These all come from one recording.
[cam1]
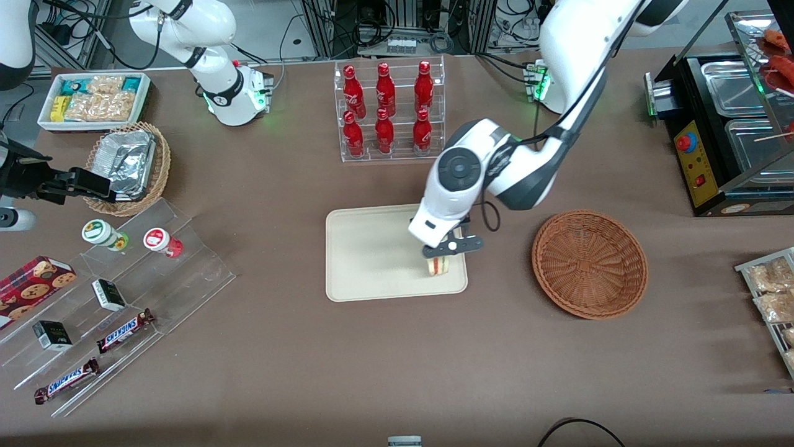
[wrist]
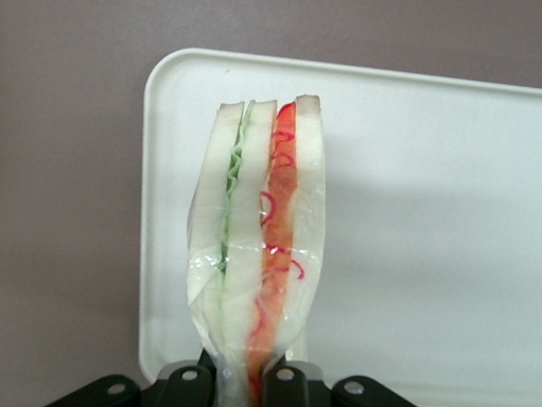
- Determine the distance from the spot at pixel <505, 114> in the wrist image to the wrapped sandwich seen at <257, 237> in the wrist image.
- 0.238 metres
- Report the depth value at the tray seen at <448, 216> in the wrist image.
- 0.308 metres
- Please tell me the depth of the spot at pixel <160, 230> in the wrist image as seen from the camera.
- 0.311 metres
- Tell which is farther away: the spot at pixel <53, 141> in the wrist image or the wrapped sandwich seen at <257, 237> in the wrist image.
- the spot at pixel <53, 141> in the wrist image
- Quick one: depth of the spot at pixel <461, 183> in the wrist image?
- 0.302 metres
